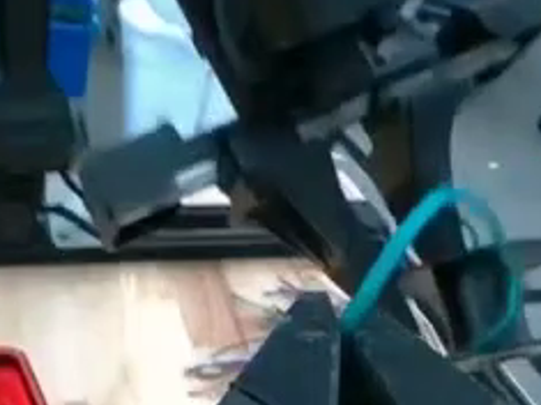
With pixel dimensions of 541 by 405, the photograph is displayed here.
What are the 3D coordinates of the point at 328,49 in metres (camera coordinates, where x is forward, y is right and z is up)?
(0.249, 0.019, 0.051)

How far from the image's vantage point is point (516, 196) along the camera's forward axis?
9.215ft

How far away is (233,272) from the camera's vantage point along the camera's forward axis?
0.709m

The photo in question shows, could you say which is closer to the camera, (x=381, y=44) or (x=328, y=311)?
(x=328, y=311)

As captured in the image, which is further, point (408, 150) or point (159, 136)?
point (408, 150)

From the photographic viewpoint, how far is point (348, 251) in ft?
0.814

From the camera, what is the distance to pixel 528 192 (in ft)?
9.426

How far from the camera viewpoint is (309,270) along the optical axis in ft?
2.403

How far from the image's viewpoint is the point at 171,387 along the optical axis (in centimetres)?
56.1

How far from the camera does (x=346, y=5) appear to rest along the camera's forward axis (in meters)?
0.217

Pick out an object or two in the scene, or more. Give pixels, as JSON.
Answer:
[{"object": "teal strand", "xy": [399, 242]}, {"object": "teal wire", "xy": [357, 307]}]

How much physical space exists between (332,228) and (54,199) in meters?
0.485

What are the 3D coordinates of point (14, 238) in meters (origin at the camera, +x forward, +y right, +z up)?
(0.649, -0.223, -0.031)

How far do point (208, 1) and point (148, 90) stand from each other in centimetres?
182.9

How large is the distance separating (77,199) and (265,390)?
2.113 ft

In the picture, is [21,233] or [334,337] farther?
[21,233]

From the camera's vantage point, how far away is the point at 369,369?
3.27 inches

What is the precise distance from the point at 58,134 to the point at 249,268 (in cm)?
22.5
